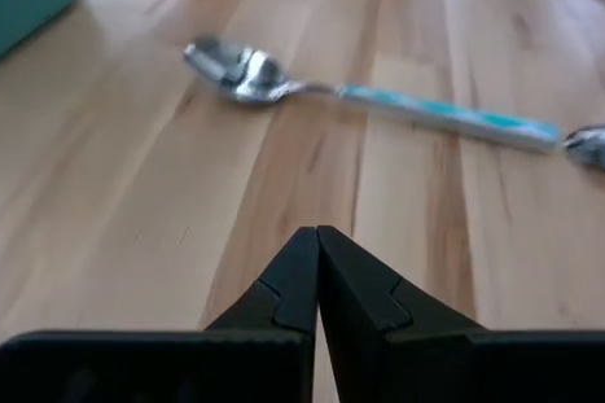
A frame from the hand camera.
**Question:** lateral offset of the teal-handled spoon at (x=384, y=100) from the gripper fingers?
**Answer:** 1.5in to the right

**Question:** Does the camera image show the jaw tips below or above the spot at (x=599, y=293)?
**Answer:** above

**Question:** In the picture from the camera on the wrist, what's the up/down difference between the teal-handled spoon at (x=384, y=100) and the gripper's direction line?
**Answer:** 0.8in up

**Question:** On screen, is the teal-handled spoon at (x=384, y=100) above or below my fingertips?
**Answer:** above

